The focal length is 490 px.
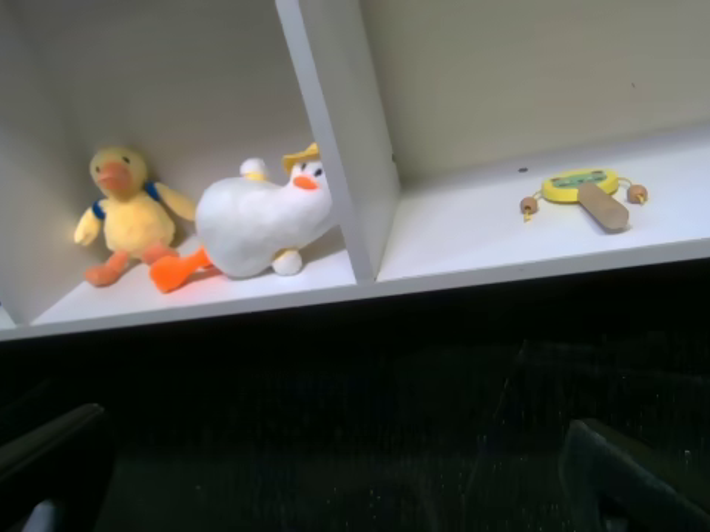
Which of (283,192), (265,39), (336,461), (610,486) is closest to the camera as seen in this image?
(610,486)

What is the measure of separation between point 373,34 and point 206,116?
0.566 feet

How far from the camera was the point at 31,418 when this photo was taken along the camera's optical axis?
1.458 feet

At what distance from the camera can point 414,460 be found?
296 millimetres

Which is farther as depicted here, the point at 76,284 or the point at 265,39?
the point at 76,284

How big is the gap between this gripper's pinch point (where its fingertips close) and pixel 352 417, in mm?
253

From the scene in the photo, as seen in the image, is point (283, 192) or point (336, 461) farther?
point (283, 192)

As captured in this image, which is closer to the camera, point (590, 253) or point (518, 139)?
point (590, 253)

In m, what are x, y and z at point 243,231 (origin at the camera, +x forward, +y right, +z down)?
(0.349, -0.081, -0.025)

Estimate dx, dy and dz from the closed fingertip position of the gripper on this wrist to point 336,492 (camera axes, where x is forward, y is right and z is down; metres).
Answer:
(0.190, -0.009, 0.105)

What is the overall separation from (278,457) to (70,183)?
0.342 m

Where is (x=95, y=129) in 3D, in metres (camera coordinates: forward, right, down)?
(0.482, -0.262, -0.138)

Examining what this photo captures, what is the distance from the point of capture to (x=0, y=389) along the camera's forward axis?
0.508 m

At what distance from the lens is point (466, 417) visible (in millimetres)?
315

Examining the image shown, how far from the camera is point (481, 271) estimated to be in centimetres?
30.5

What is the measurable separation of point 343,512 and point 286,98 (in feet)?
1.124

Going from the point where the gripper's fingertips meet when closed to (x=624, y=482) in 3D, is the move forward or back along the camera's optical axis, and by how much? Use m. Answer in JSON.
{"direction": "back", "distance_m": 0.020}

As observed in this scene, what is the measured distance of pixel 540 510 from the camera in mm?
249

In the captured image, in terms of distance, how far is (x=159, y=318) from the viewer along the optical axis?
37.2 cm

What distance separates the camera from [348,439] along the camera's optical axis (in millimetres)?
324

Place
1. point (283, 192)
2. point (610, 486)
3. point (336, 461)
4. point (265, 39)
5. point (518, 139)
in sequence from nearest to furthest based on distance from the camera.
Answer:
1. point (610, 486)
2. point (336, 461)
3. point (283, 192)
4. point (265, 39)
5. point (518, 139)

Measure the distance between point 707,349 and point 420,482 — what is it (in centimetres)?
20.3

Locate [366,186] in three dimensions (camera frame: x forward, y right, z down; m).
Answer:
(0.338, 0.008, -0.055)

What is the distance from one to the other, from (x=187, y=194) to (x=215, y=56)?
0.460ft

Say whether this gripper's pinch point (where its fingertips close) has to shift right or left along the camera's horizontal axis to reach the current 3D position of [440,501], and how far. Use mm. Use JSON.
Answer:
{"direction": "right", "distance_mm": 49}

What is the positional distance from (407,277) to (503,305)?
0.432ft

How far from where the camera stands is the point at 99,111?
0.473 metres
